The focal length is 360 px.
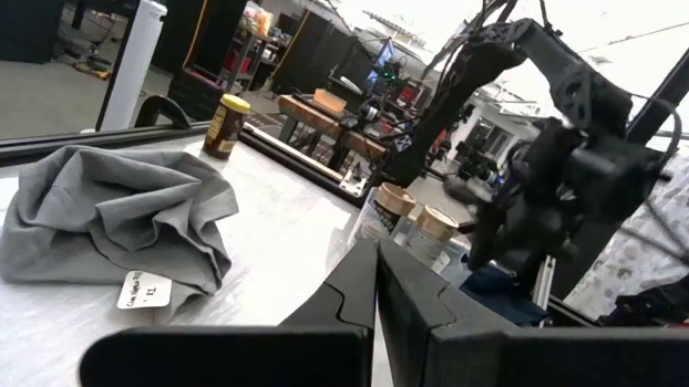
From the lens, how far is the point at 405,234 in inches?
21.94

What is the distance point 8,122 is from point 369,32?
3518 mm

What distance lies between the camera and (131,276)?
0.972 ft

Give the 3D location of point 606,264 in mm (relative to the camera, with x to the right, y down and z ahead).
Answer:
(2034, 555, 2744)

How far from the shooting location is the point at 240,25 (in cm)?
354.2

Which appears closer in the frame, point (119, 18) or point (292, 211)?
point (292, 211)

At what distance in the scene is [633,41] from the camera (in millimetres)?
3887

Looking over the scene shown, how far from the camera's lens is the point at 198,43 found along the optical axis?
3549 millimetres

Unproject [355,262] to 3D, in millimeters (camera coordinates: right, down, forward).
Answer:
(3, 17, 86)

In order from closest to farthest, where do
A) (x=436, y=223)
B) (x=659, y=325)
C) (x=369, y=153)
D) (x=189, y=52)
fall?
(x=436, y=223) → (x=659, y=325) → (x=369, y=153) → (x=189, y=52)

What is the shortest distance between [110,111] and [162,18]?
65.3cm

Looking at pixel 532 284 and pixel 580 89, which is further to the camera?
pixel 532 284

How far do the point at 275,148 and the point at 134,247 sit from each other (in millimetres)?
546

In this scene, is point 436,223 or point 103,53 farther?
point 103,53

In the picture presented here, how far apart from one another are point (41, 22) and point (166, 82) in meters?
1.13

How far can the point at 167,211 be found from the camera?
0.33m

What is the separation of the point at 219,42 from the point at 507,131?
10.667 feet

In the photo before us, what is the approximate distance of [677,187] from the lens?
2.63 meters

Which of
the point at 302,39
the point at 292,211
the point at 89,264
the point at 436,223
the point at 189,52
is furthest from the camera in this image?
the point at 302,39

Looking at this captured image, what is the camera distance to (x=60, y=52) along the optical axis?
3311mm

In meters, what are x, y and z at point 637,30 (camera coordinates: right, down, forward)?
(3.184, -1.775, 3.850)

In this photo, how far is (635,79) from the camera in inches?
153.03

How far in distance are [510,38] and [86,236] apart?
613 mm
